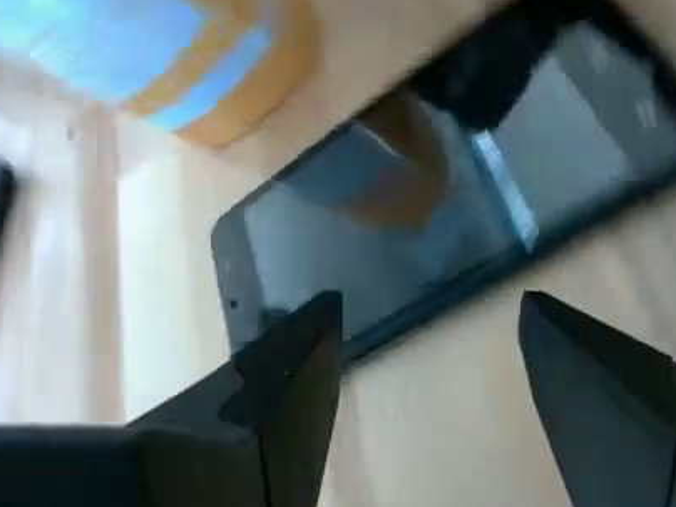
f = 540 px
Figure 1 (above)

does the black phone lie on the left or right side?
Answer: right
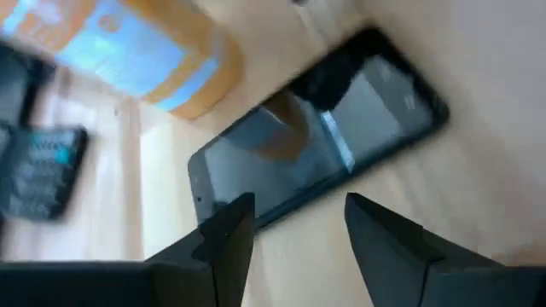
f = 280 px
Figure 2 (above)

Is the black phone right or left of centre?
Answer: right
